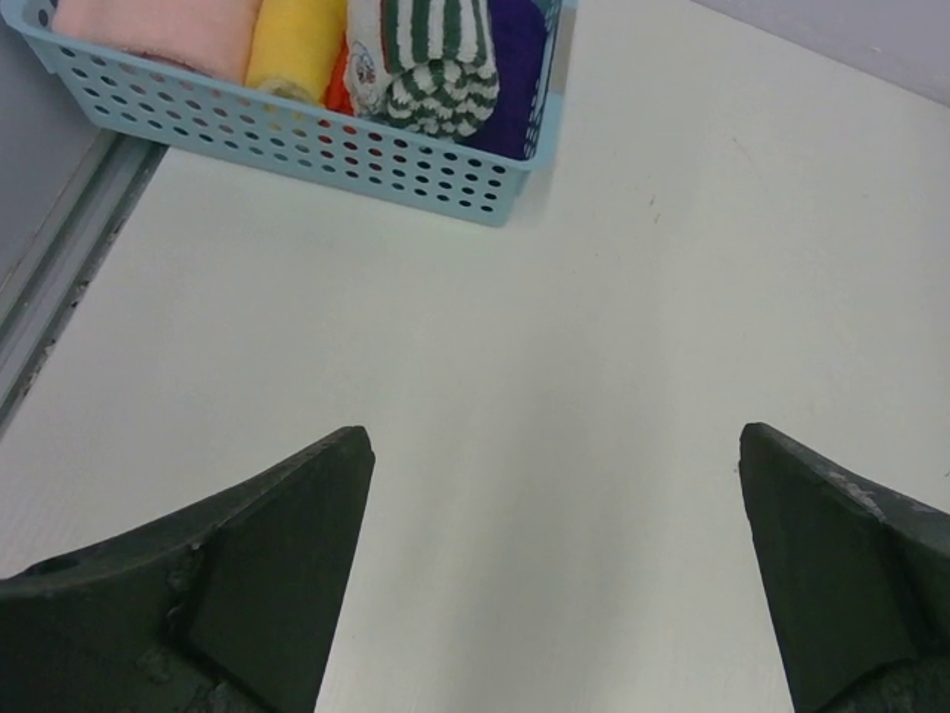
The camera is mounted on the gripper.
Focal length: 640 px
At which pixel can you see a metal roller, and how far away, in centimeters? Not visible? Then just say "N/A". N/A
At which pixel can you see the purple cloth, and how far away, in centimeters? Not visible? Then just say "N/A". (524, 75), 44.3 centimetres
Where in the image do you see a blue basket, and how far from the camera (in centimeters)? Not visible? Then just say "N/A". (294, 149), 40.5 centimetres
